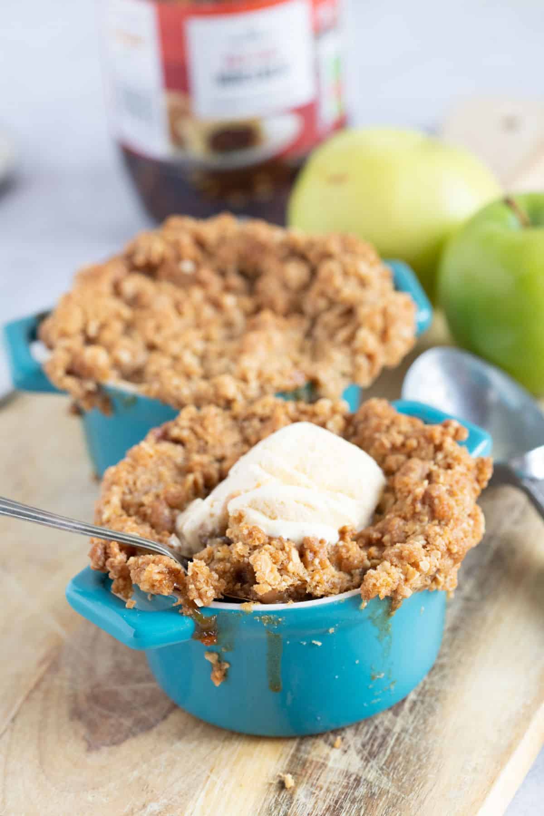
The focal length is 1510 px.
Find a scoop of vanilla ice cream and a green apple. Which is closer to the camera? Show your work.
Scoop of vanilla ice cream: pixel (290, 489), depth ≈ 44.4 cm
Green apple: pixel (392, 193), depth ≈ 64.1 cm
Compare the depths: 44.4 < 64.1
Closer: scoop of vanilla ice cream
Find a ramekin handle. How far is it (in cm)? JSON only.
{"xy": [123, 618], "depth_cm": 42.0}
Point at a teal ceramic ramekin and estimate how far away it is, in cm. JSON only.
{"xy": [281, 648], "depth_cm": 43.2}
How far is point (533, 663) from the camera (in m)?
0.48
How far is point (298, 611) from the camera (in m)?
0.42
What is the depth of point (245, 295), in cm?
57.9
